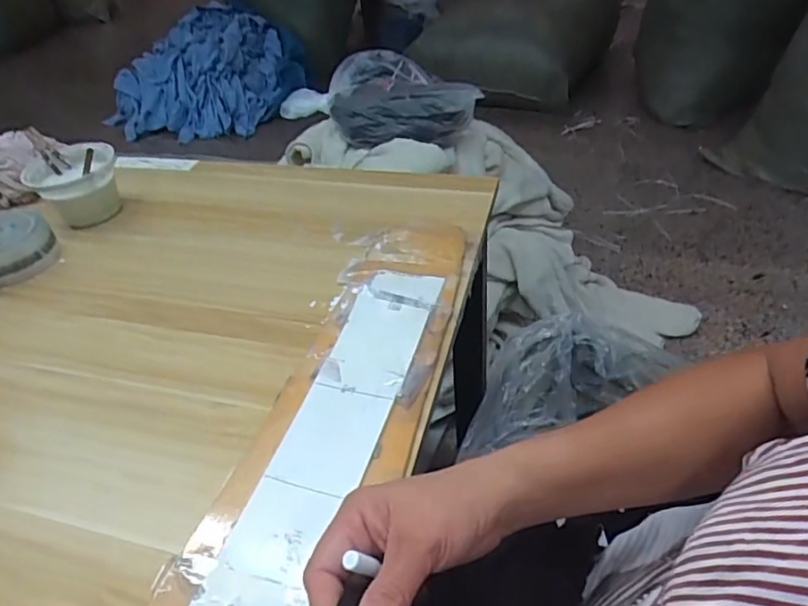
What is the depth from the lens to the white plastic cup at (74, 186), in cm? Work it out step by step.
Edges: (21, 182), (116, 183)
Actual span across the view ≈ 12.0 cm
Span in the image = √((116 − 21)² + (183 − 182)²) = 95 px
Focal length ≈ 580 px
Depth = focal length × actual span ÷ span in the image = 580 × 12.0 ÷ 95 = 73.3 cm
